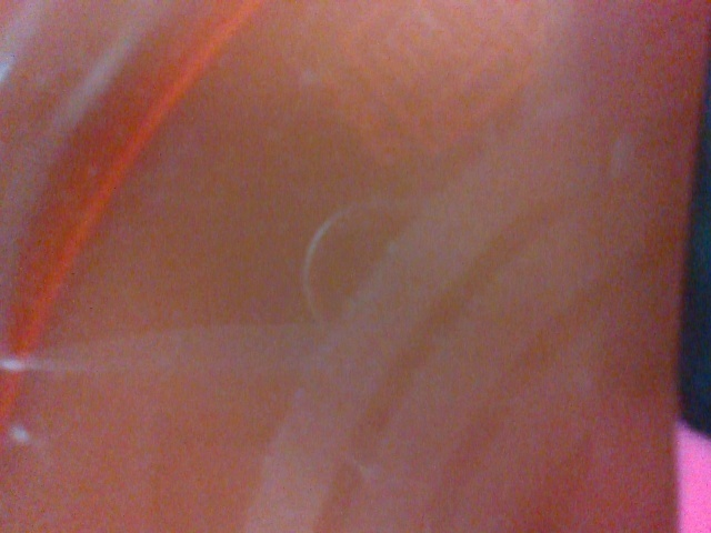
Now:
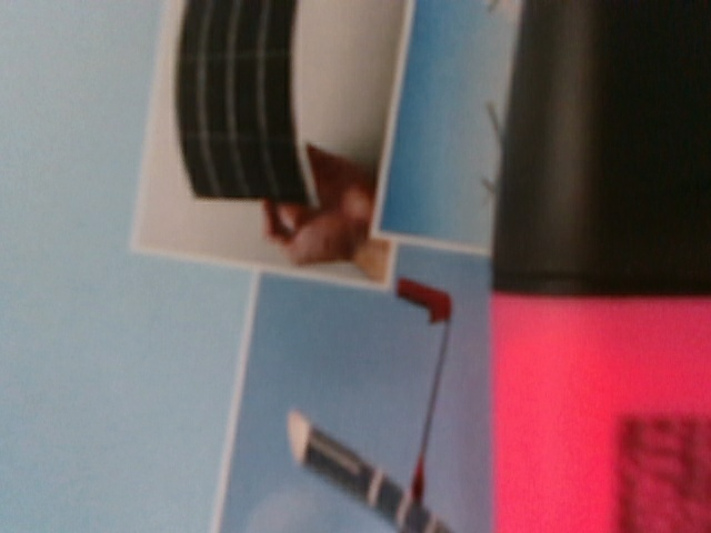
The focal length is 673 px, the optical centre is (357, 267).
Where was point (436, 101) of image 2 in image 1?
out of view
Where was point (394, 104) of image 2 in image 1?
out of view
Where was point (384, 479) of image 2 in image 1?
out of view
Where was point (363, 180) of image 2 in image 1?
out of view
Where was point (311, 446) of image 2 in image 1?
out of view
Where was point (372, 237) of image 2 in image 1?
out of view
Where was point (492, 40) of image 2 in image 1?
out of view
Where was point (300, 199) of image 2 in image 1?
out of view
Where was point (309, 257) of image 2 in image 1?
out of view
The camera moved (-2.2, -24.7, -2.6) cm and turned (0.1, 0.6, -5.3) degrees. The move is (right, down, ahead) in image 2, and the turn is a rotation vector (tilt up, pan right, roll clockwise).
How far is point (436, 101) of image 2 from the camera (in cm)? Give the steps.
Same point in image 1: out of view, so can't triangulate
Depth ≈ 6.4 cm
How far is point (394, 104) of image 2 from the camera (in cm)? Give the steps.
Same point in image 1: out of view, so can't triangulate
Depth ≈ 6.4 cm
